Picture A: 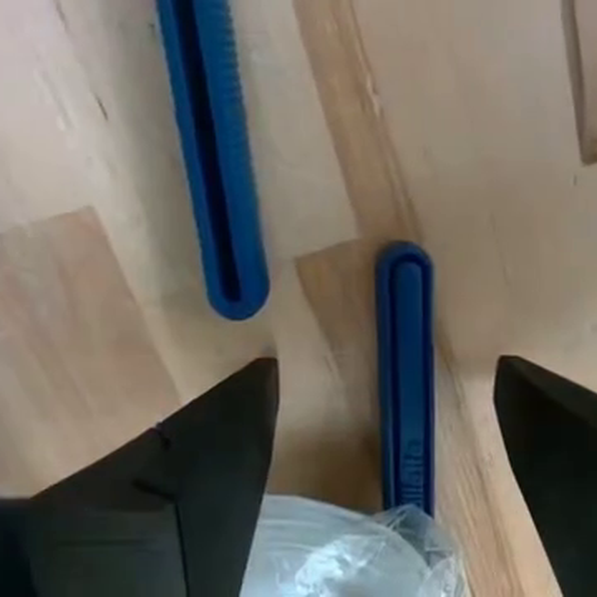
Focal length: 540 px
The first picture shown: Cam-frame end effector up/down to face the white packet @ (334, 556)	Down
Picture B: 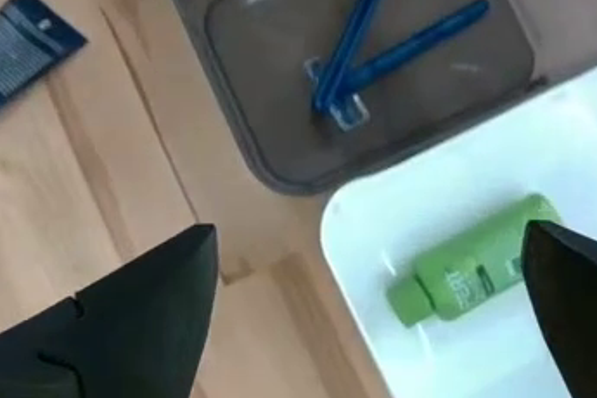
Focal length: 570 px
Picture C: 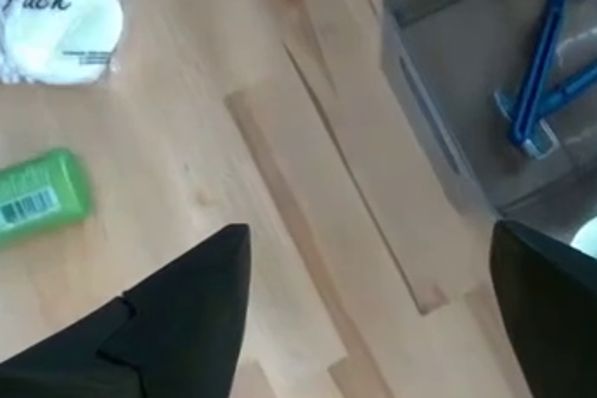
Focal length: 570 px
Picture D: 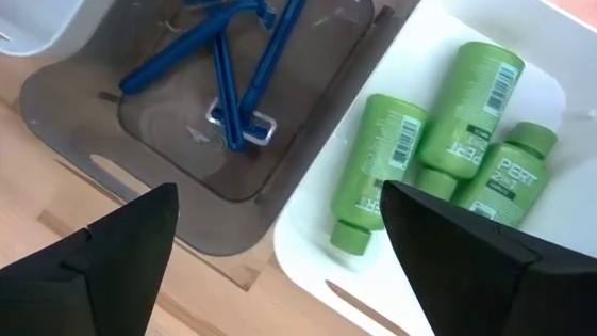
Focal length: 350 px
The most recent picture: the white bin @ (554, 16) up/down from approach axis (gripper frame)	Up by 5.4 cm
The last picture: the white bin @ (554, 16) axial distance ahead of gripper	10.3 cm
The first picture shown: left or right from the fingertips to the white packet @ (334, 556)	Left
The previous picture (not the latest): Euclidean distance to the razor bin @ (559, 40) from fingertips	26.0 cm
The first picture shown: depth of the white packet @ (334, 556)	10.8 cm
